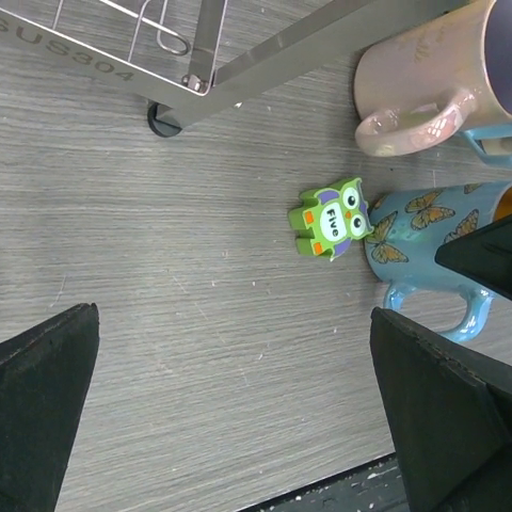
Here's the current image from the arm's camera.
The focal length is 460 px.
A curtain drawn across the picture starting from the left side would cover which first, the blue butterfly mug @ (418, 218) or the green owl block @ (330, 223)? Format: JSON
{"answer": "the green owl block"}
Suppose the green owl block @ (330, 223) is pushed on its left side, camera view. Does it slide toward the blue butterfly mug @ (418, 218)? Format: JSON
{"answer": "yes"}
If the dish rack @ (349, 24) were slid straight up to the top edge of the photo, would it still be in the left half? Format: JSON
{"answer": "no"}
